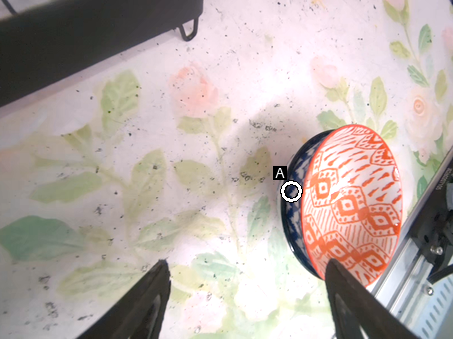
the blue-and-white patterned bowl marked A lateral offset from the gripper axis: Right by 0.03m
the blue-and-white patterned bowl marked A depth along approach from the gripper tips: 0.05m
